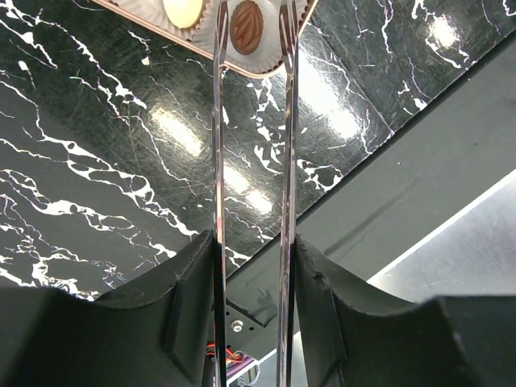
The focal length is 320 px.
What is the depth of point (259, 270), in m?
0.35
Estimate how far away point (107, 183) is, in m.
0.28
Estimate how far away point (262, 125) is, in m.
0.28
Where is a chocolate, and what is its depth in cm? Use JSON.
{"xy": [246, 27], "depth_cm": 22.6}
